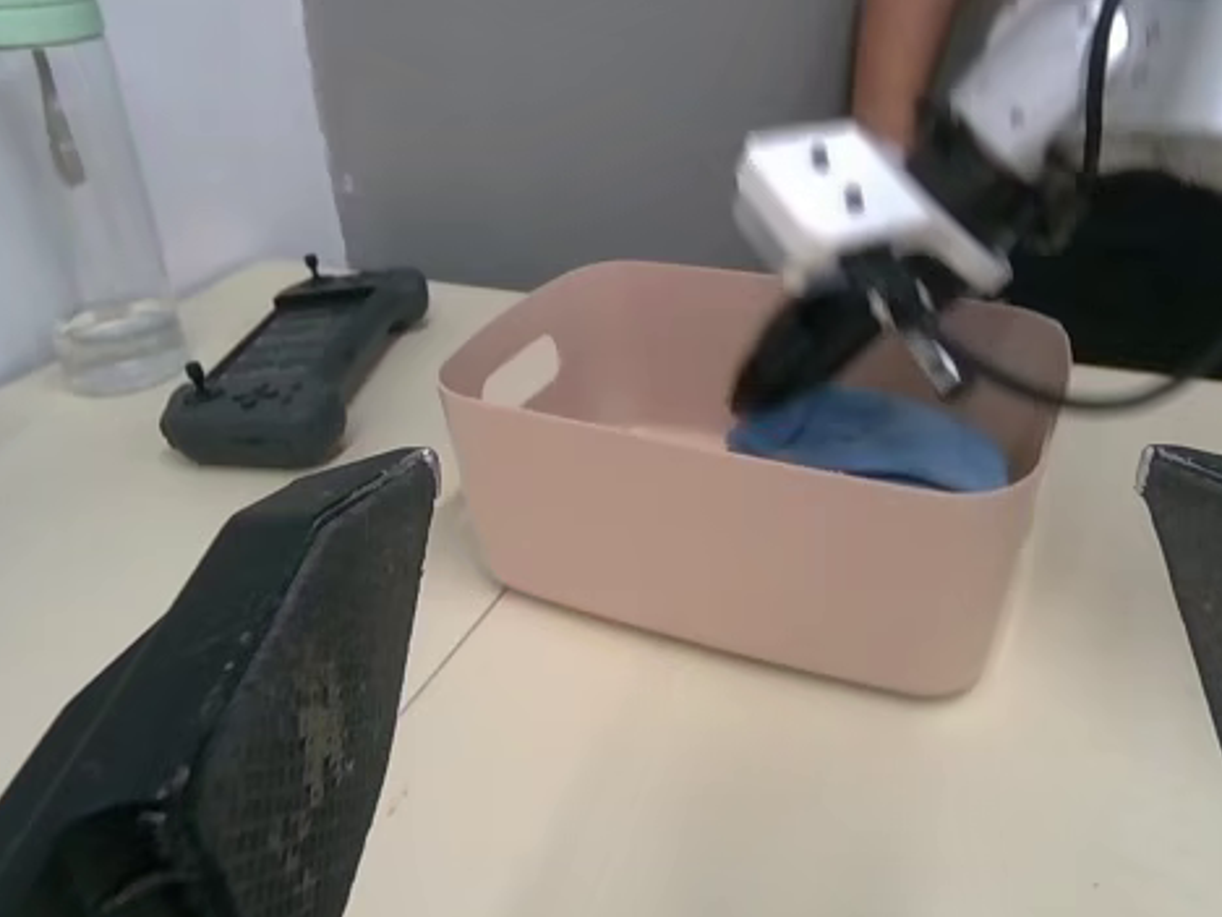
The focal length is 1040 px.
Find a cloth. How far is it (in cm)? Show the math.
Pixel: (842, 432)
Edge pixels: (758, 413), (1004, 460)
Size in pixels = sqrt((1004 - 758)^2 + (460 - 413)^2) = 250 px
Real size: about 9.6 cm
Depth = focal length * real size / size in pixels = 1040 * 9.6 / 250 = 39.9 cm
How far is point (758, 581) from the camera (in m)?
0.360
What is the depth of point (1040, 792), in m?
0.327
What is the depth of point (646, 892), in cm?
30.3
